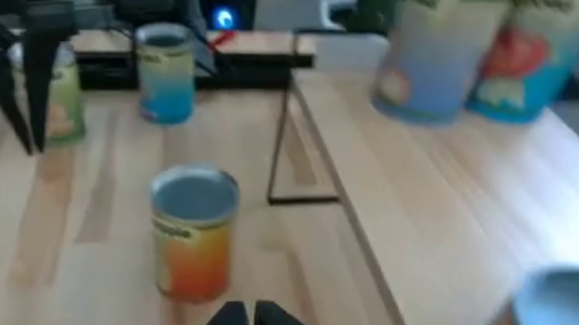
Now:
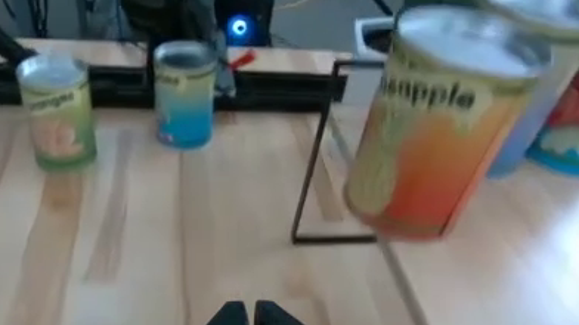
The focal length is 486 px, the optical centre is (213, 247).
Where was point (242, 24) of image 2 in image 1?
[228, 16]
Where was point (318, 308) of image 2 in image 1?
[292, 259]
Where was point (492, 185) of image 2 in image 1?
[437, 136]
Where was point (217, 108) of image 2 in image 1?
[199, 87]
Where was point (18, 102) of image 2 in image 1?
[11, 85]
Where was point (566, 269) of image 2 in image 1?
[493, 198]
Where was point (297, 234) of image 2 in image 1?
[272, 196]
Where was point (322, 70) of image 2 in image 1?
[298, 50]
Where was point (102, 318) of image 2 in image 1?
[94, 273]
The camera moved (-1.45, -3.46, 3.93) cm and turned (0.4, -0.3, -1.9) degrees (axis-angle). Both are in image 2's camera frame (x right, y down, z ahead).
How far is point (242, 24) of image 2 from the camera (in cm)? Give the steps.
Same point in image 1: (228, 16)
Lens distortion: small
Without the rotation = (228, 16) rotated by (-0.4, 0.3, 1.9) degrees = (238, 21)
Parallax in x = 238 - 242 = -4 px, too small to triangulate
Estimated depth ≈ 190.0 cm
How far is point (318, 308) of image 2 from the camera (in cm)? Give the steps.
Same point in image 1: (292, 259)
Lens distortion: small
Without the rotation = (292, 259) rotated by (-0.4, 0.3, 1.9) degrees = (294, 265)
Parallax in y = 265 - 308 = -43 px
Pixels from centre = 265 - 247 = 18 px
Depth = (focal length · move down - pixels from centre · move ahead) / parallax = (486 · (-3.46) - 18 · 3.93) / (-43) = (-1681.56 - 70.74) / (-43) = -1752.3 / (-43) = 40.8 cm
